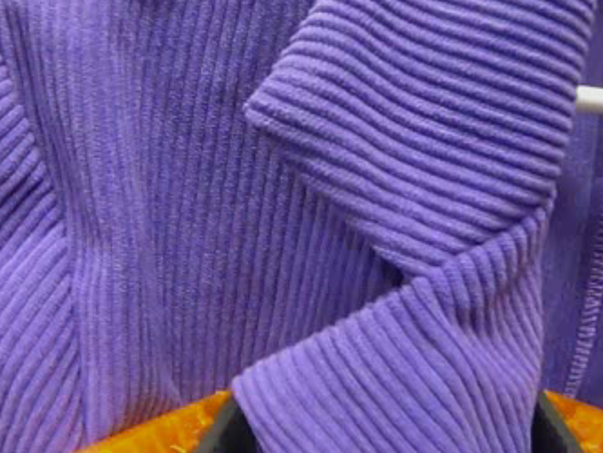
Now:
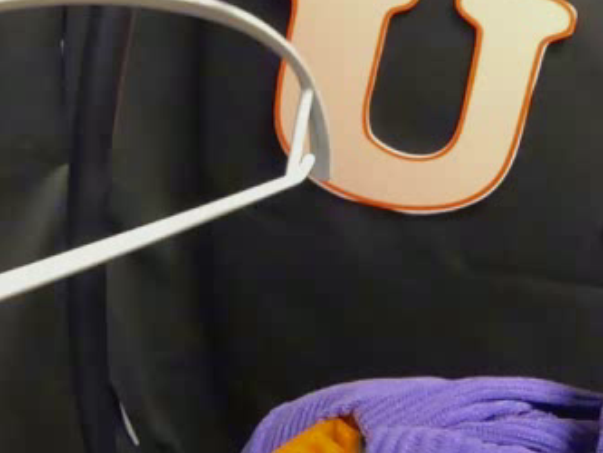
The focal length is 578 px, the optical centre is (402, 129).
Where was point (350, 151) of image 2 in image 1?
hidden
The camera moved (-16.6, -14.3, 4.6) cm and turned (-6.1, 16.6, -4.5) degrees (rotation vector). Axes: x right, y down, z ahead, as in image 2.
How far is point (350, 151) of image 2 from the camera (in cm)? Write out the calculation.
In image 1: hidden, so can't triangulate
Depth by eye ≈ 61.1 cm
